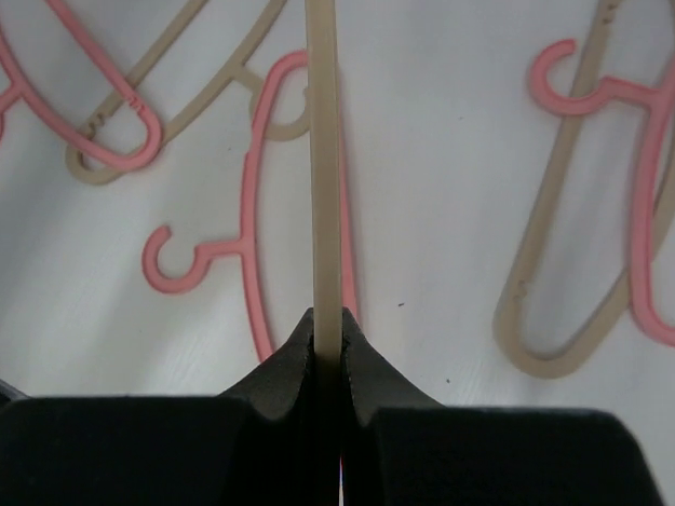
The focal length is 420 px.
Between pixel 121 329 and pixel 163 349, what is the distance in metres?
0.054

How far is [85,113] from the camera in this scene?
19.90 inches

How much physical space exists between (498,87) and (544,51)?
0.055m

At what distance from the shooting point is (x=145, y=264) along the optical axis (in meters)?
0.453

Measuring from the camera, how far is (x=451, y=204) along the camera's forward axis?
0.411 metres

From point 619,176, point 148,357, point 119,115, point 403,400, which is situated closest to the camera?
point 403,400

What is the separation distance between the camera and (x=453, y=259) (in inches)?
15.79

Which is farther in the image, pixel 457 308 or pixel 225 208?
pixel 225 208

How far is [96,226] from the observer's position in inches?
18.67

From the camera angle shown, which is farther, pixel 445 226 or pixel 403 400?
pixel 445 226

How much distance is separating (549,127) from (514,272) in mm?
148

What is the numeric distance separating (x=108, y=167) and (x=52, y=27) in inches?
8.89

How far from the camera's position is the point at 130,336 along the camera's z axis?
44.3 cm

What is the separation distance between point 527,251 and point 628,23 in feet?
0.829

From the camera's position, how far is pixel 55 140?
50.5 cm

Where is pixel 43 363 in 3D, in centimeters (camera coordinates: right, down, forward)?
(-31.9, 12.0, 45.5)

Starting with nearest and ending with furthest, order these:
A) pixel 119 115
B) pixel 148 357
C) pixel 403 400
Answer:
pixel 403 400 < pixel 148 357 < pixel 119 115

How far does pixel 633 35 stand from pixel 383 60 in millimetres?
244

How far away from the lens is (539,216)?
393 millimetres

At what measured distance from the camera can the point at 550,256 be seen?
15.20 inches

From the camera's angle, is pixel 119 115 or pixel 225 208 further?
pixel 119 115

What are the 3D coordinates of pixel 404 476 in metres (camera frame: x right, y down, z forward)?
(0.005, 0.016, 0.030)

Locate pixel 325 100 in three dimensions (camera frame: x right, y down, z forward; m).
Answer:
(-0.003, -0.035, 0.096)
